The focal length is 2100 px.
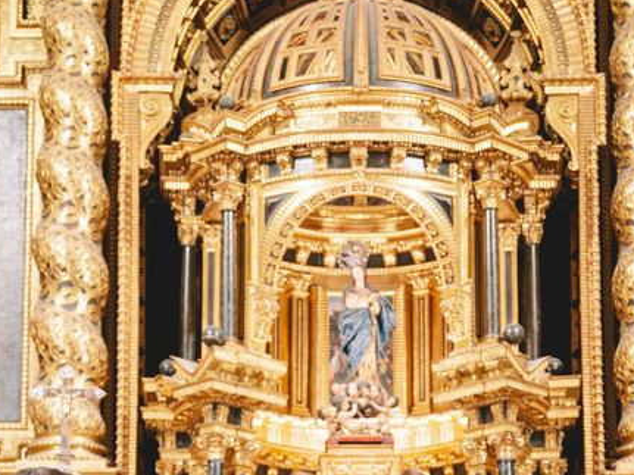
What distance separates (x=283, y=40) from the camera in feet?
65.1

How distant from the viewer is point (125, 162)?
64.8 ft

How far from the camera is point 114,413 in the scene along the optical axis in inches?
766

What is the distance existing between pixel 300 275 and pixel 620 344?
3.23 meters

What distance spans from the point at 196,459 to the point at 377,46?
4138 mm

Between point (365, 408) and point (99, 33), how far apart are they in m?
4.34

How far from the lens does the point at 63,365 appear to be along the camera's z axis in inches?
731

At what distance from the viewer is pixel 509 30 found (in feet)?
68.4

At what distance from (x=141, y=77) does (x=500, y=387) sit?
463cm

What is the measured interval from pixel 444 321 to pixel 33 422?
391cm

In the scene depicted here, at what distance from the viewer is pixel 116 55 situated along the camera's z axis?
67.4 ft

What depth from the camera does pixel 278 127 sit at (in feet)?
62.5

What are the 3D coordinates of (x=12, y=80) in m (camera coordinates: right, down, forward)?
(-2.92, -1.51, 20.13)

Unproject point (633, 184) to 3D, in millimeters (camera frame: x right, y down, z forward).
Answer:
(2884, -482, 19083)

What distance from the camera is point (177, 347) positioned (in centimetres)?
2029

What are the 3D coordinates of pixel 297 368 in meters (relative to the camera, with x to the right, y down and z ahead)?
(-0.18, 1.26, 20.24)

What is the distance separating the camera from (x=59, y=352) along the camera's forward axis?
61.0ft

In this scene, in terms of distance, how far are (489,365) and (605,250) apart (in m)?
2.23
